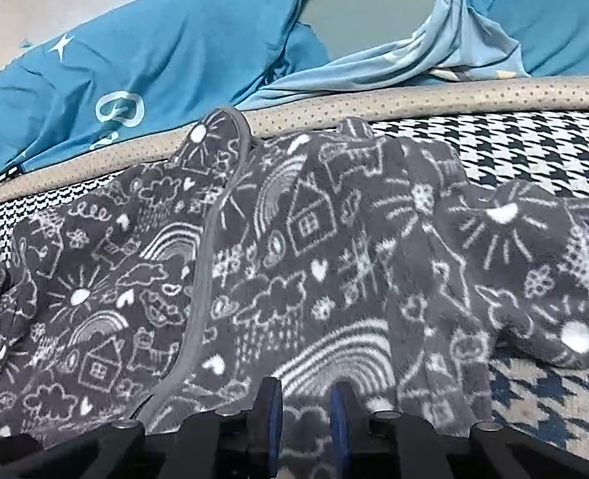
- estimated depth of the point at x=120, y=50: 48.7 cm
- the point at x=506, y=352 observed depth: 19.8 cm
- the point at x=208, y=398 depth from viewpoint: 20.6 cm
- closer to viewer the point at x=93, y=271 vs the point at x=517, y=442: The point at x=517, y=442
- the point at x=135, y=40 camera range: 47.8 cm
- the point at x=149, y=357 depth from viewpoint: 25.4 cm
